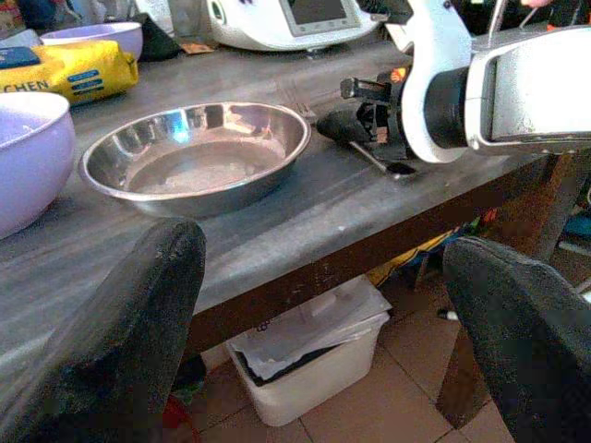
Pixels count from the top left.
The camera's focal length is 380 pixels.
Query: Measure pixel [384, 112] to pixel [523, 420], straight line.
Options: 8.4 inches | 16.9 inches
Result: 8.4 inches
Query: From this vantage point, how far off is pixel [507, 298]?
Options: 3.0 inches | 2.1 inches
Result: 3.0 inches
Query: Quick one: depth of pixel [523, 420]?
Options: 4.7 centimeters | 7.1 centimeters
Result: 7.1 centimeters
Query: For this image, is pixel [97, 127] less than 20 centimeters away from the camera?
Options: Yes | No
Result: No
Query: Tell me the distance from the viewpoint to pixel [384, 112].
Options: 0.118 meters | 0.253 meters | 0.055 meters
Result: 0.253 meters
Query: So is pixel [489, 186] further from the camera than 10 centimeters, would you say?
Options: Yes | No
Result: Yes
